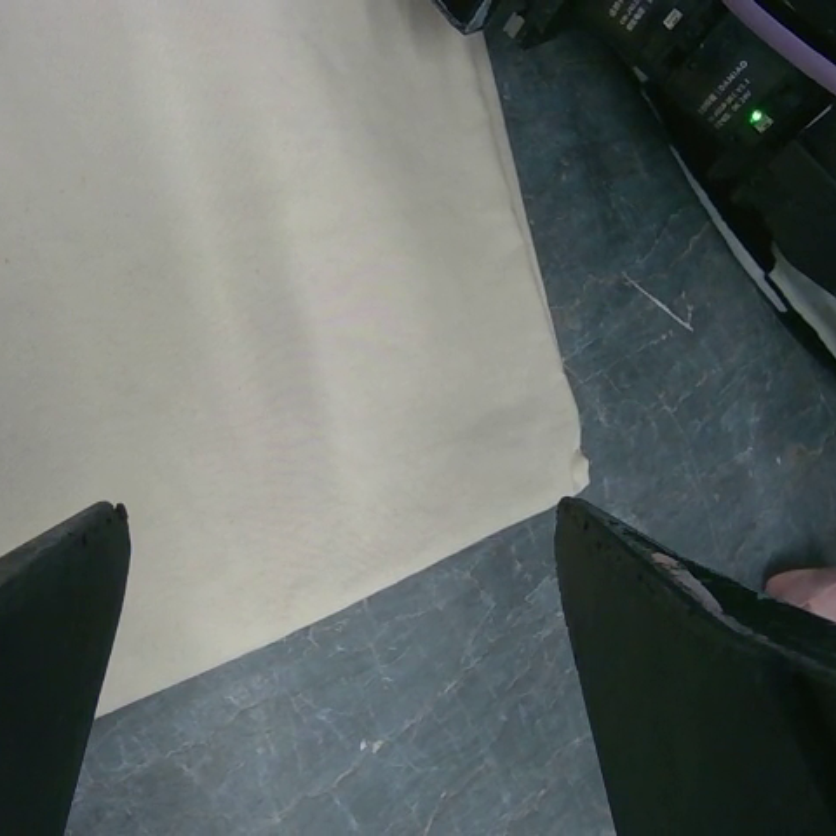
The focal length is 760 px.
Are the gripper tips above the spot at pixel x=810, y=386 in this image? no
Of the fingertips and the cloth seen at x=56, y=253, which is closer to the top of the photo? the cloth seen at x=56, y=253
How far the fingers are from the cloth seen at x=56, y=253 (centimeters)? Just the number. 20.8
